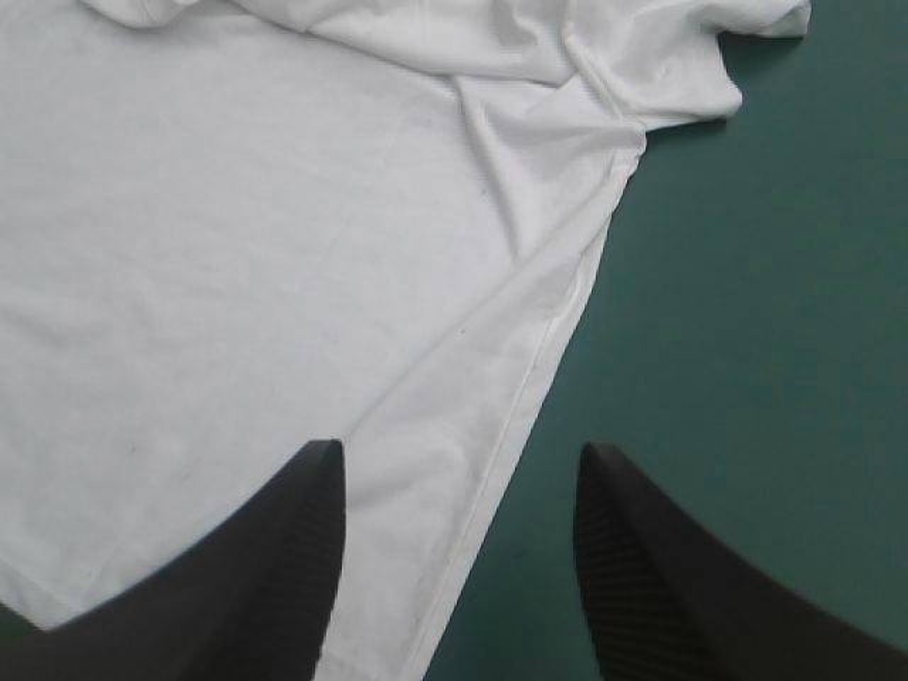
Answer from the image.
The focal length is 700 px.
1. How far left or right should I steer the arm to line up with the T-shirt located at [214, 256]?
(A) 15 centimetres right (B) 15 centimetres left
B
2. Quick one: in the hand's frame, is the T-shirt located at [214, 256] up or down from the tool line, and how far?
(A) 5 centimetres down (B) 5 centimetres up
A
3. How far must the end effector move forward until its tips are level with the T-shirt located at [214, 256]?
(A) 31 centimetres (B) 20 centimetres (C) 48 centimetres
A
